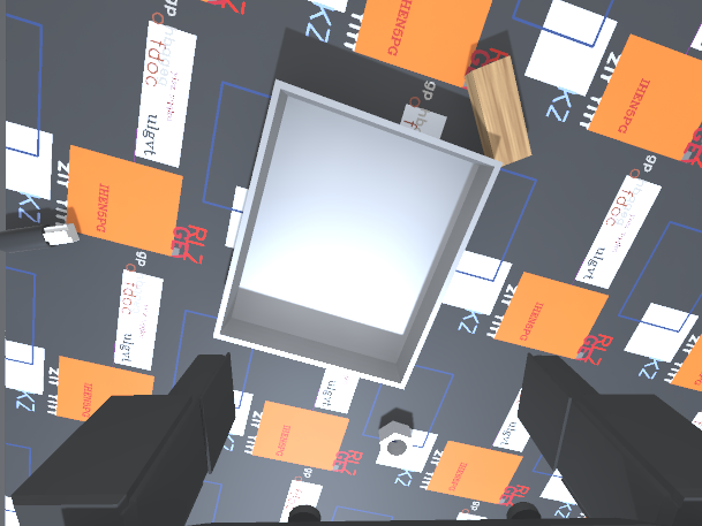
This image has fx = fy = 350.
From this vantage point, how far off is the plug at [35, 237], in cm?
23 cm
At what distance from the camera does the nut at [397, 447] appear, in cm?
29 cm
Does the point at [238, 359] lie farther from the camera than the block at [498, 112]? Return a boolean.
True
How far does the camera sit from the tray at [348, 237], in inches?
10 in
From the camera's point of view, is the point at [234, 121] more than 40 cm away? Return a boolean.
False
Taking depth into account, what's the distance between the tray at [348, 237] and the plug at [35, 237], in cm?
20 cm
